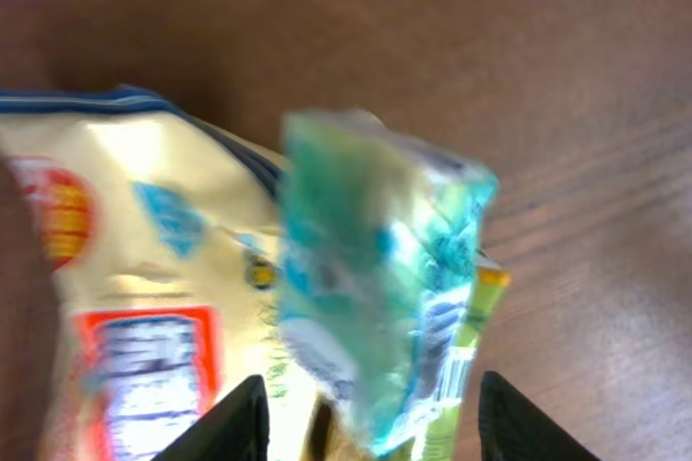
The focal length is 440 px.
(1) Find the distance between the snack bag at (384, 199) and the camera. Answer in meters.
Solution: 0.098 m
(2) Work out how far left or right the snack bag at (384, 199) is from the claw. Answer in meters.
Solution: 0.003 m right
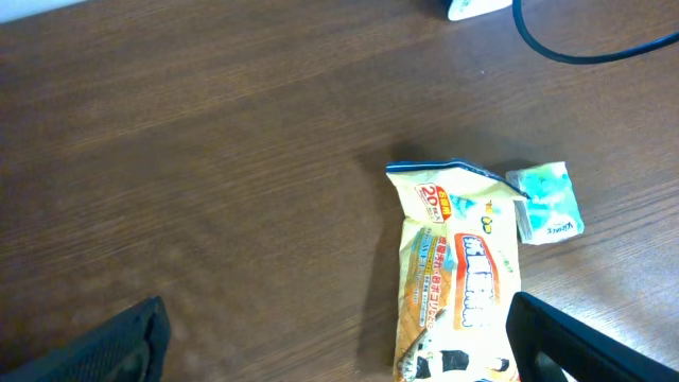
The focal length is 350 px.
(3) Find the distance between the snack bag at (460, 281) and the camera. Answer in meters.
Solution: 0.293 m
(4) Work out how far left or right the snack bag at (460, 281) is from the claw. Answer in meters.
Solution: 0.103 m right
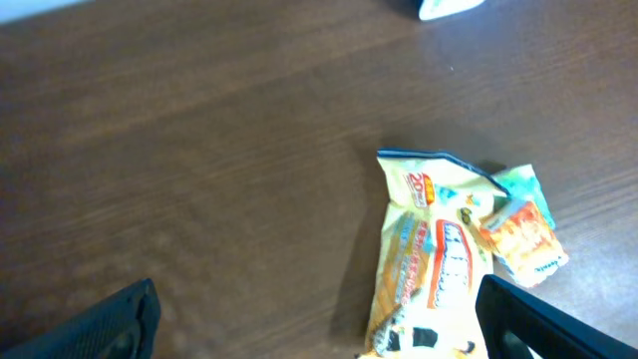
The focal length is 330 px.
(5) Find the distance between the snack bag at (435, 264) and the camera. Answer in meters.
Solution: 0.293 m
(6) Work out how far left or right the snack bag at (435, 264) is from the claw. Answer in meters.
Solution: 0.104 m right
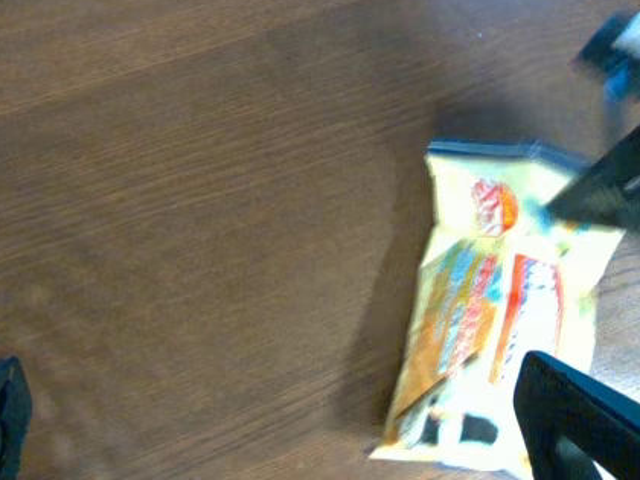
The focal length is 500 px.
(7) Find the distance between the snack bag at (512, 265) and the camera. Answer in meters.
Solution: 0.328 m
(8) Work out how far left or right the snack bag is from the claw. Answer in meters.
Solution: 0.157 m right
